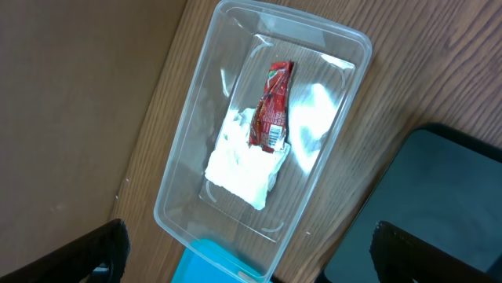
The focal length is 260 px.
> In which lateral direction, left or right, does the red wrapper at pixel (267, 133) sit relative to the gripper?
right
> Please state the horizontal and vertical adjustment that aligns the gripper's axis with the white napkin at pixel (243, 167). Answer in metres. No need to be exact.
0.01 m left; 0.13 m down
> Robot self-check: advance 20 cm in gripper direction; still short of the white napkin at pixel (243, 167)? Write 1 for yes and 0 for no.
1
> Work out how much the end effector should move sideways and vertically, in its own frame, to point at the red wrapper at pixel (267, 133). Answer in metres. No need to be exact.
0.02 m right; 0.07 m down
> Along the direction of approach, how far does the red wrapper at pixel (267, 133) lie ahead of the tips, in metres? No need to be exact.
0.26 m
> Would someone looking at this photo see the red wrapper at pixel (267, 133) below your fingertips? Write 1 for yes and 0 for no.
0
